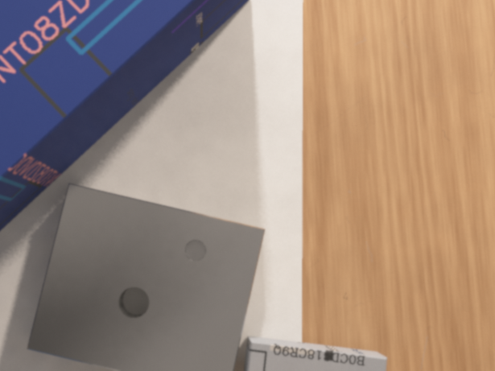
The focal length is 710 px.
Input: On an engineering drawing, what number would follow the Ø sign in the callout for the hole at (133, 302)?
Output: 0.6 inches
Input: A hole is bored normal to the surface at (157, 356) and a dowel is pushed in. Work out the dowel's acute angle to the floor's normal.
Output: 0 deg
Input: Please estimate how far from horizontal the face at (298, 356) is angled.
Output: 0 deg
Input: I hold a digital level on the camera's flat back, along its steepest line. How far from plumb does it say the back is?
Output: 83 deg
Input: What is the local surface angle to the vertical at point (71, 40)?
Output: 90 deg
